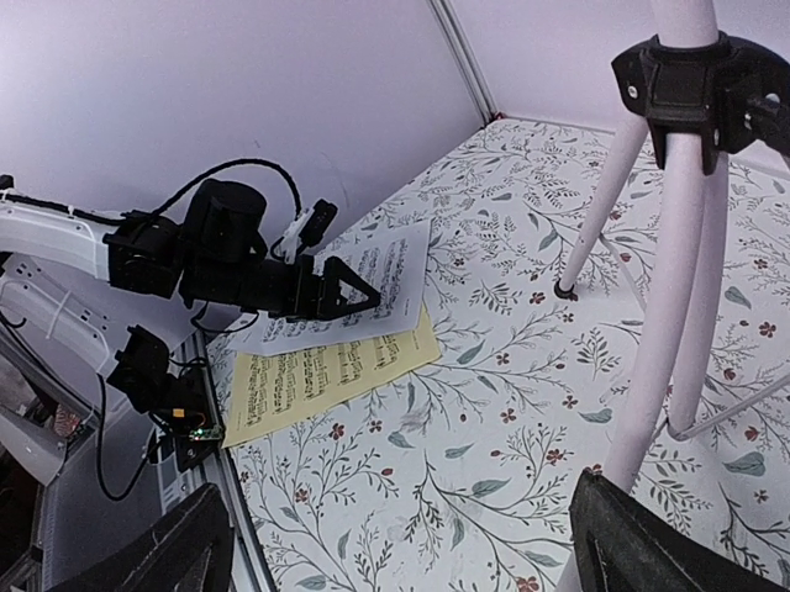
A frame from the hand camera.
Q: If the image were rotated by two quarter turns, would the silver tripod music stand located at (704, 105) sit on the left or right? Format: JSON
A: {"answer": "left"}
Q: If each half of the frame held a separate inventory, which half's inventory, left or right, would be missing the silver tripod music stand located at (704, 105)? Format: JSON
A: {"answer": "left"}
